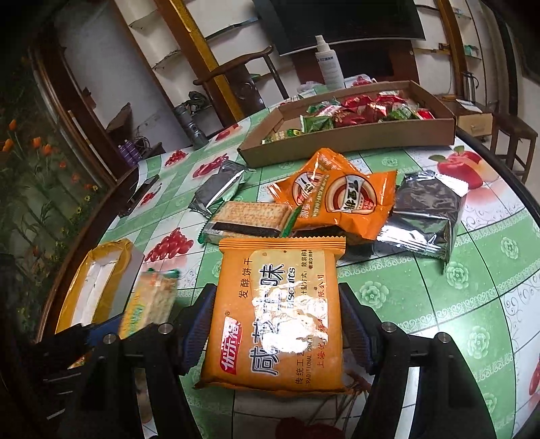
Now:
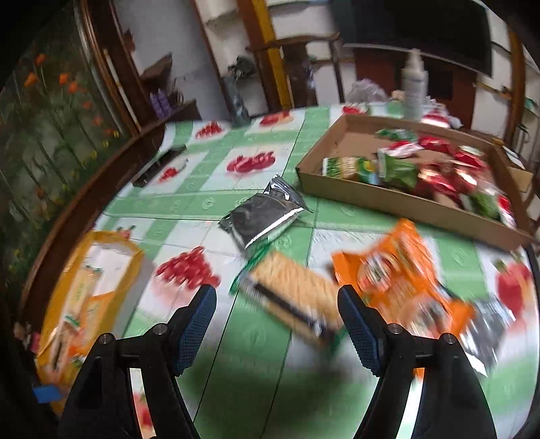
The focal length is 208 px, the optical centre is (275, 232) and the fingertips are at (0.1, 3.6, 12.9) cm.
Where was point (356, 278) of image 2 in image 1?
[293, 198]
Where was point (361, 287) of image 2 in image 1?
[298, 203]
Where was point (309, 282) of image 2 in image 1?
[253, 209]
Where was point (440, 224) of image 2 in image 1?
[364, 147]
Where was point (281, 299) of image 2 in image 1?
[233, 224]
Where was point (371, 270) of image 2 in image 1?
[304, 189]
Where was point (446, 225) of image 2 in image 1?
[370, 146]
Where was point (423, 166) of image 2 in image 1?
[337, 113]
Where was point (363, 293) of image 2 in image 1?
[299, 206]
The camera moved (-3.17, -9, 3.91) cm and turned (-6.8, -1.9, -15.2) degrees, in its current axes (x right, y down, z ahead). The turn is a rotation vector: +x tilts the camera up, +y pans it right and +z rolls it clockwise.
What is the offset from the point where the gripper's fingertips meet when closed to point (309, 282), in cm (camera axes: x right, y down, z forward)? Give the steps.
Match in image 1: (253, 209)
Lens distortion: small
With the camera's turn undone = (253, 209) rotated by (6.8, 1.9, 15.2) degrees = (270, 180)
Disparity in y = 180 - 282 = -102 px
Pixels from centre = 180 - 232 = -52 px
Depth = (focal length * move down - pixels from centre * move ahead) / disparity = (208 * (-9) - (-52) * 3.91) / (-102) = (-1872 - (-203.32)) / (-102) = -1668.68 / (-102) = 16.4 cm
Right of the camera = (x - centre x) * depth / focal length = (309 - 275) * 16.4 / 208 = 2.7 cm
Down from the camera = (y - centre y) * depth / focal length = (282 - 232) * 16.4 / 208 = 3.9 cm
From the fingertips = (right, down, depth) - fingertips = (2.7, 3.9, 16.4) - (0.1, 3.6, 12.9) = (2.6, 0.3, 3.5) cm
Between the fingers? no
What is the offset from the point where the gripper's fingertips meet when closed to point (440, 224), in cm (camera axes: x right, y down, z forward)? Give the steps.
Match in image 1: (364, 147)
Lens distortion: too large to triangulate
Depth ~ 16.7 cm
Right of the camera ~ 17.3 cm
Down from the camera ~ -0.9 cm
From the fingertips = (right, down, depth) - fingertips = (17.3, -0.9, 16.7) - (0.1, 3.6, 12.9) = (17.2, -4.5, 3.8) cm
Between the fingers? no
